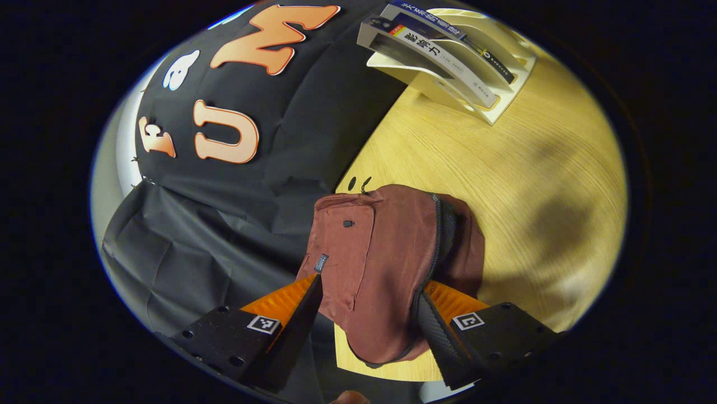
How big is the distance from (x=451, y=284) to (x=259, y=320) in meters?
0.165

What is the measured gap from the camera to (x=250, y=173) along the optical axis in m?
0.659

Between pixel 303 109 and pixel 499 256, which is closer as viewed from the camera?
pixel 499 256

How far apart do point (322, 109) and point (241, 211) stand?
64.1 centimetres

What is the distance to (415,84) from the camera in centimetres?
25.0

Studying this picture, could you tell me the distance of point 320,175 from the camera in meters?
0.741

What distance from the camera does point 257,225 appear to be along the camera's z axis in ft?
2.530

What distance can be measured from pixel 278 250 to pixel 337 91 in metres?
0.777

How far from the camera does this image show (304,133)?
0.551 m

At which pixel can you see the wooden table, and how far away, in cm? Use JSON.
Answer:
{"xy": [503, 184], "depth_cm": 16.3}

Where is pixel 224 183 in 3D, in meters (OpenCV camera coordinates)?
(-0.621, -0.122, 0.662)

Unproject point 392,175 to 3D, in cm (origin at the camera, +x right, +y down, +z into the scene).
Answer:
(8.3, -8.2, 40.9)

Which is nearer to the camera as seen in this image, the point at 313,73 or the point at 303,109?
the point at 313,73

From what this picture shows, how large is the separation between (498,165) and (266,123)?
634 millimetres

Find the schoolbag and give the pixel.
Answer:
(392, 264)

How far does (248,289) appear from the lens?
24.49 inches

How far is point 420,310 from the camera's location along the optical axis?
103mm

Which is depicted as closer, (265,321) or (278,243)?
(265,321)

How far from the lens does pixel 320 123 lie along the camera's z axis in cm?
53.4
